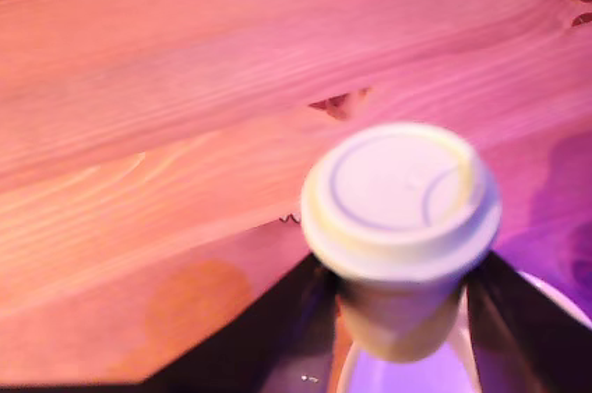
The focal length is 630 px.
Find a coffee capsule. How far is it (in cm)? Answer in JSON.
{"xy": [401, 227], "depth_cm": 9.7}
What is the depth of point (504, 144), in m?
0.288
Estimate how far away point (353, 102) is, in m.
0.288
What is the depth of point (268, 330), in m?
0.094
